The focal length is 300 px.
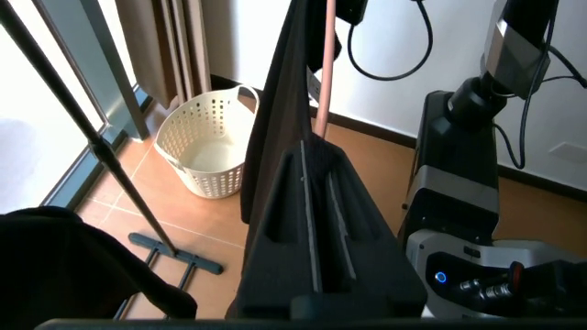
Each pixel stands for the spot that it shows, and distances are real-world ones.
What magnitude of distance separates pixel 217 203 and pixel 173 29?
2.506 feet

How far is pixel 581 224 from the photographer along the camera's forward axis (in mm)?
1533

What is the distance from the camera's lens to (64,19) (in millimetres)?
932

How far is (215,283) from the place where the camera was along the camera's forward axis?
3.957 ft

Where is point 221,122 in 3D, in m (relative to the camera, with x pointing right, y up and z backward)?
(-0.327, 0.203, -1.416)

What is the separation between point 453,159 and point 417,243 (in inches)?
7.28

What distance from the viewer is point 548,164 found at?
1.498 m

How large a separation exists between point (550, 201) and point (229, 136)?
175.5cm

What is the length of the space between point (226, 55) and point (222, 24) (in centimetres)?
17.7

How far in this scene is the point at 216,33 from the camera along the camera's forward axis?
140.1 cm

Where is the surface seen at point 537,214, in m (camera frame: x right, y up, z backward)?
(1.307, -0.265, -1.543)

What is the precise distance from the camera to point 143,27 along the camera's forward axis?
113.1cm

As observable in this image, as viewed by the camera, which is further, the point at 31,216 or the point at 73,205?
the point at 73,205

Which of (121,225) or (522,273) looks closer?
(522,273)

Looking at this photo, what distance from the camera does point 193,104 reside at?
4.212 feet

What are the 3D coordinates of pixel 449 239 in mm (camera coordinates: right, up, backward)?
(261, -122, -480)

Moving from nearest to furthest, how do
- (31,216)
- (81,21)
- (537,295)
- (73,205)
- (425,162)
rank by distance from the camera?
(31,216)
(537,295)
(425,162)
(81,21)
(73,205)

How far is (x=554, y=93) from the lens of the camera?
120.0cm

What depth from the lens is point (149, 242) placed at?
122.1cm

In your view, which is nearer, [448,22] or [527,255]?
[527,255]

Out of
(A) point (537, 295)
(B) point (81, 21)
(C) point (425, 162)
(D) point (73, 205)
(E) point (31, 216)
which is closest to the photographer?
(E) point (31, 216)

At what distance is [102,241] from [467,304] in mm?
492

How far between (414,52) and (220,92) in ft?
2.730
